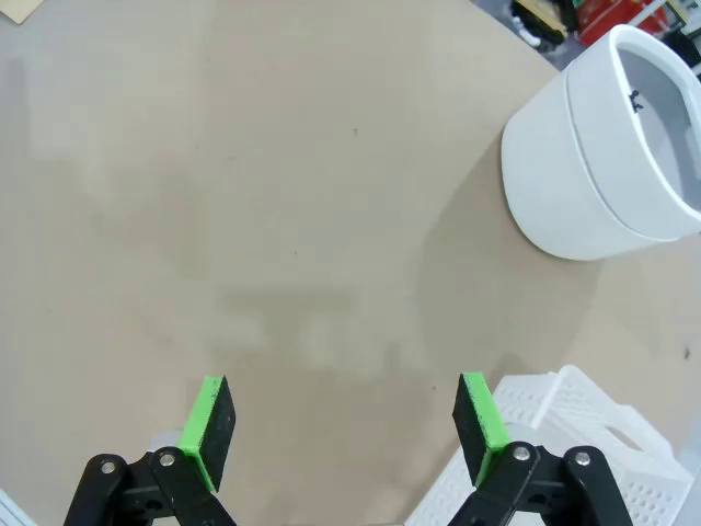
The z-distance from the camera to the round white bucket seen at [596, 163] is 188 millimetres.
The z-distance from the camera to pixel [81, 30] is 244 millimetres.
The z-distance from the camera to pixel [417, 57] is 290 millimetres.
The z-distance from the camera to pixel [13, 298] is 211 millimetres.
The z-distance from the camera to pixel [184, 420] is 225 millimetres.
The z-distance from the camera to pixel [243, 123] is 257 millimetres.
